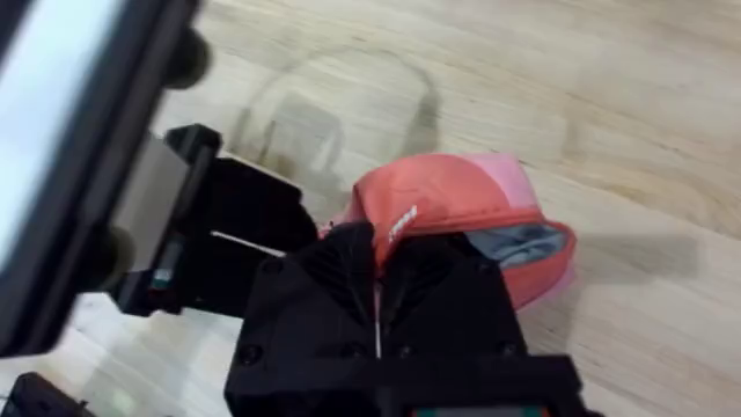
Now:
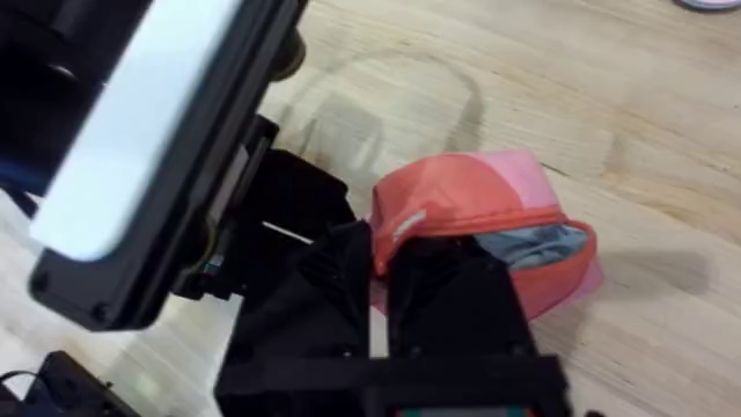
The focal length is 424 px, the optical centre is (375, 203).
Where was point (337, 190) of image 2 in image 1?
[291, 195]
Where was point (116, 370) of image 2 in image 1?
[90, 387]
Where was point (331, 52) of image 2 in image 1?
[286, 51]
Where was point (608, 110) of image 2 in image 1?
[561, 96]
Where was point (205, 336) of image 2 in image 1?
[178, 347]
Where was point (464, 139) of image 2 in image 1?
[424, 133]
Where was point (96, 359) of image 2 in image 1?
[69, 378]
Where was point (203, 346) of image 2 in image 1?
[176, 358]
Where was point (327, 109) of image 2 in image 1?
[285, 110]
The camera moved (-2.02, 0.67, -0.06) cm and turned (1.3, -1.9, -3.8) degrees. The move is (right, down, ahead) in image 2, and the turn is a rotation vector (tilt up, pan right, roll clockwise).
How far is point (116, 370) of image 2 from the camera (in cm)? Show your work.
Match in image 1: (90, 387)
Lens distortion: small
With the camera's turn undone = (90, 387) rotated by (-1.3, 1.9, 3.8) degrees = (96, 376)
Disparity in x = 96 - 116 = -20 px
Pixels from centre = 96 - 375 = -279 px
Depth = (focal length · move right - pixels from centre · move ahead) / disparity = (424 · (-2.02) - (-279) · (-0.06)) / (-20) = (-856.48 - 16.74) / (-20) = -873.22 / (-20) = 43.7 cm
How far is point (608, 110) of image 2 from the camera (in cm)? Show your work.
Match in image 1: (561, 96)
Lens distortion: small
With the camera's turn undone = (561, 96) rotated by (-1.3, 1.9, 3.8) degrees = (583, 118)
Disparity in x = 583 - 608 = -25 px
Pixels from centre = 583 - 375 = 208 px
Depth = (focal length · move right - pixels from centre · move ahead) / disparity = (424 · (-2.02) - 208 · (-0.06)) / (-25) = (-856.48 - (-12.48)) / (-25) = -844 / (-25) = 33.8 cm
